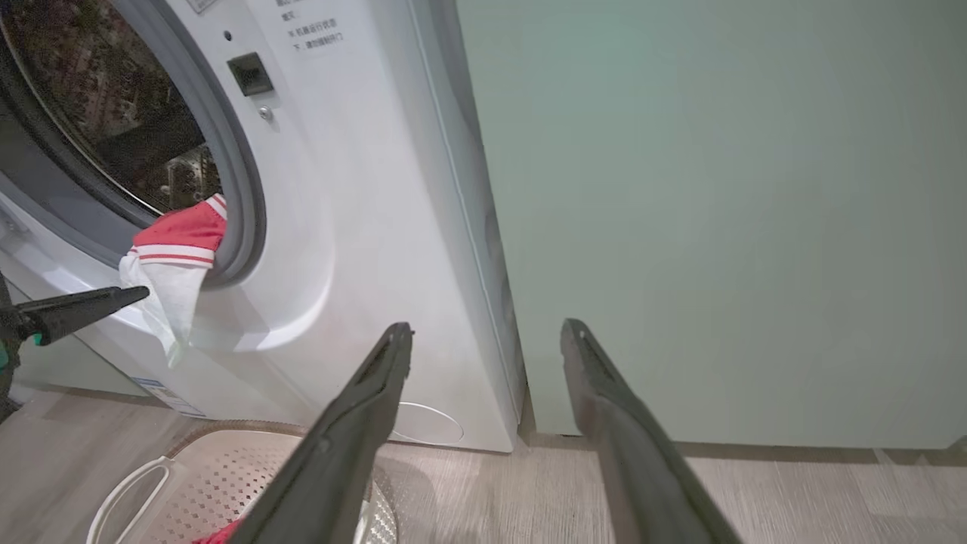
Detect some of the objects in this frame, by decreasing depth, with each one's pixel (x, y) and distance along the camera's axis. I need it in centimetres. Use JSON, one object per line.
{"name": "beige plastic laundry basket", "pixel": [208, 481], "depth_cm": 47.1}
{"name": "red cloth", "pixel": [192, 236], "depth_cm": 34.7}
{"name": "red and white garment", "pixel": [172, 257], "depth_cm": 33.5}
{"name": "white washing machine", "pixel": [340, 139], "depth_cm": 21.9}
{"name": "pale green cabinet", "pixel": [757, 209], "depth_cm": 20.8}

